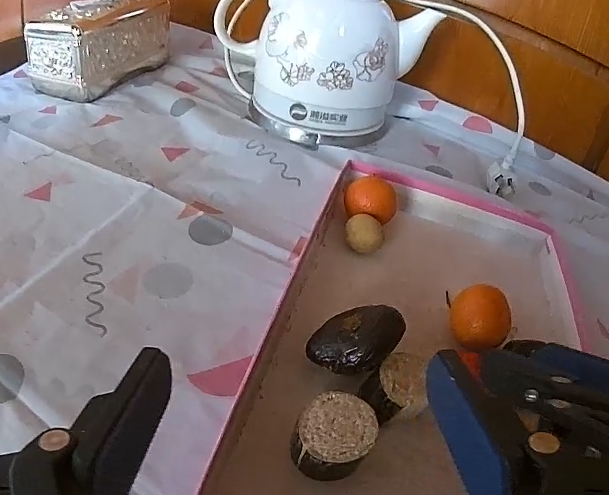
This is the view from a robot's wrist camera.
Looking through the camera, the white kettle near 322,65 is about 36 cm away.
Of the pair the silver tissue box near 97,49 and the yellowish ball near 364,231, the one farther out is the silver tissue box.
The distance between the lens and the dark avocado near 354,339 is 19 cm.
The point at 320,61 lies at roughly 36 cm from the camera.
Between the silver tissue box near 97,49 and the yellowish ball near 364,231, the distance is 36 cm.
